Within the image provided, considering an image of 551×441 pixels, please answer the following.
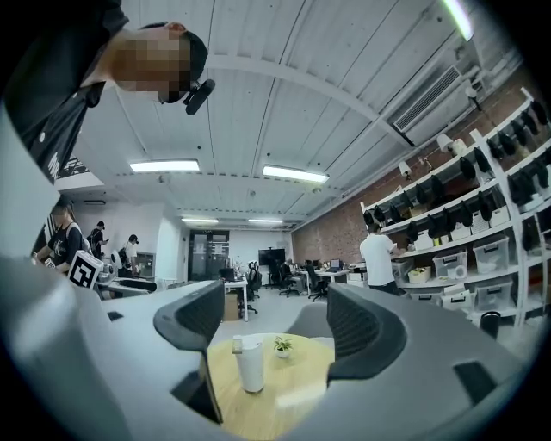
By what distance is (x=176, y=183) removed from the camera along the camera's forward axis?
265.5 centimetres

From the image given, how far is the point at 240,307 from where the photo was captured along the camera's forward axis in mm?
2557

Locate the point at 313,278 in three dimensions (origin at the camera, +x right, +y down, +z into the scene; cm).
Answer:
(108.0, 160.3, 320.1)

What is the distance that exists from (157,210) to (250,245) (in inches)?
142.62

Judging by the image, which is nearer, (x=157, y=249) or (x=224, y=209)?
(x=157, y=249)

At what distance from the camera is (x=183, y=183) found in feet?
9.011

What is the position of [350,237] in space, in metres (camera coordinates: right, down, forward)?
(2.002, 0.498, 3.065)

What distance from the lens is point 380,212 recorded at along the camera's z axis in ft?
5.772

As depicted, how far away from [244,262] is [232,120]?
4847 mm

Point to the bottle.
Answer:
(249, 363)

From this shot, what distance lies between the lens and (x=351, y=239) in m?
3.035

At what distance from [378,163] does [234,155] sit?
9.963 feet

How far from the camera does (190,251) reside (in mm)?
4851

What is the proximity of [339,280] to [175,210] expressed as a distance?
5663mm

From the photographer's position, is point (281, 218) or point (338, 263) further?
point (281, 218)

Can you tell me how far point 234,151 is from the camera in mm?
2074

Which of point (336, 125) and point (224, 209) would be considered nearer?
point (336, 125)

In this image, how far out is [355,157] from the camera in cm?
225.1
